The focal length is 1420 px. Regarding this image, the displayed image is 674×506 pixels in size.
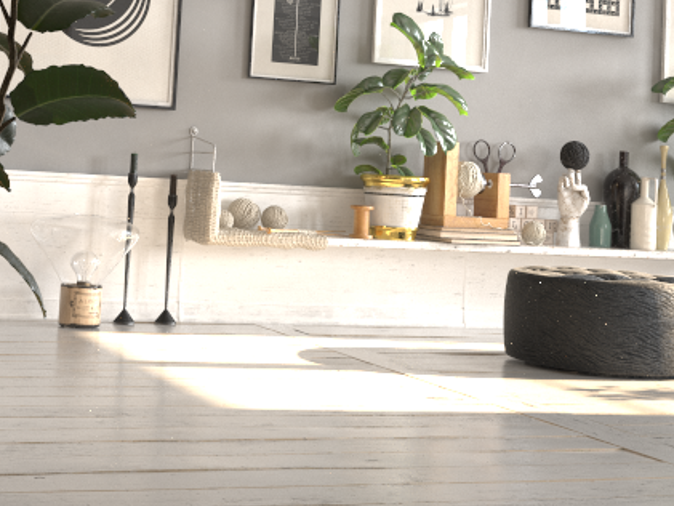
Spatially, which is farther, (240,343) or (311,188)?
(311,188)

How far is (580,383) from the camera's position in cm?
500

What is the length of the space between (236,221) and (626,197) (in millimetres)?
1919

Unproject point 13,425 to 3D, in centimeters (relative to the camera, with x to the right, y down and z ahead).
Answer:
(-79, 42, 351)

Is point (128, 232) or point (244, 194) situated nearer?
point (128, 232)

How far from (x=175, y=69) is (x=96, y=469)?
10.1ft

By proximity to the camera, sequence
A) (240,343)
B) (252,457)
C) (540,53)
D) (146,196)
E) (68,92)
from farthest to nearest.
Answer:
(540,53) → (146,196) → (240,343) → (252,457) → (68,92)

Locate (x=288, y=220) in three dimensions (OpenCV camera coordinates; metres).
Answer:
(-0.21, -0.14, 6.22)

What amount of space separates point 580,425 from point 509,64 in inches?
112

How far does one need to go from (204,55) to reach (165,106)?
29cm

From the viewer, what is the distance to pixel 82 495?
2.85 meters

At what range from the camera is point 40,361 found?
460 centimetres

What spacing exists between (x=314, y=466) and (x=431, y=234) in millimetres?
3069

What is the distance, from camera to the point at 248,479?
10.2 feet

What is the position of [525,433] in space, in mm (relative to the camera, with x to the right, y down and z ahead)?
(497, 470, 3939)

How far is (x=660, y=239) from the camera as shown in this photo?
6772 mm

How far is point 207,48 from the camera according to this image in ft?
19.7

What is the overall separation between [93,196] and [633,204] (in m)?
2.51

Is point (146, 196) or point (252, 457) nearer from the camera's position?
point (252, 457)

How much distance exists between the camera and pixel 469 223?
20.7 feet

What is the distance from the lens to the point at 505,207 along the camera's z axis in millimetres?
6376

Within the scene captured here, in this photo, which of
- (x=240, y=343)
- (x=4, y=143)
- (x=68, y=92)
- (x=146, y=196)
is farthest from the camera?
(x=146, y=196)

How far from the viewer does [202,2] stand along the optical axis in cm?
597
